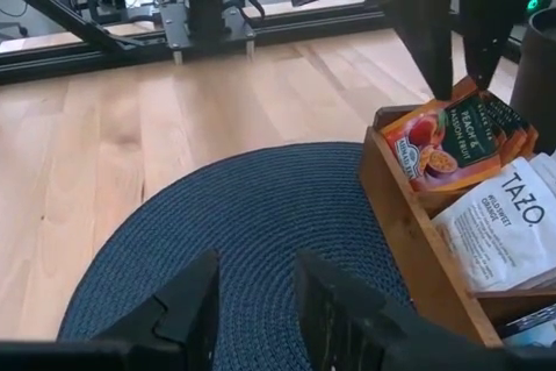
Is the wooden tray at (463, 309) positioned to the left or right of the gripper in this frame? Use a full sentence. In this image, the wooden tray at (463, 309) sits on the gripper's right.
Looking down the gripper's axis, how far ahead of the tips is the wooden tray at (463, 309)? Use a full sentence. The forward offset of the wooden tray at (463, 309) from the gripper's fingertips along the approach axis is 6.0 centimetres.
